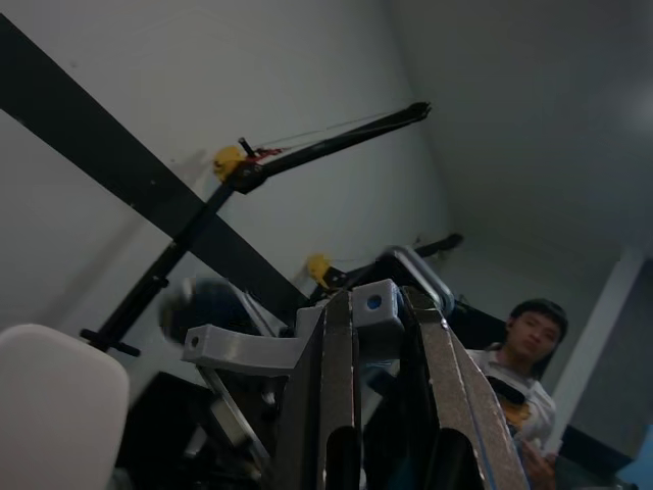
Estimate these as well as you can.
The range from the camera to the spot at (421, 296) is 102 millimetres.
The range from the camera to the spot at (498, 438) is 66 millimetres.
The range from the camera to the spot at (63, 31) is 907 millimetres.
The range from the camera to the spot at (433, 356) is 80 millimetres.
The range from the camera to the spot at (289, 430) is 70 millimetres.
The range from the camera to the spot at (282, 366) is 121 millimetres.
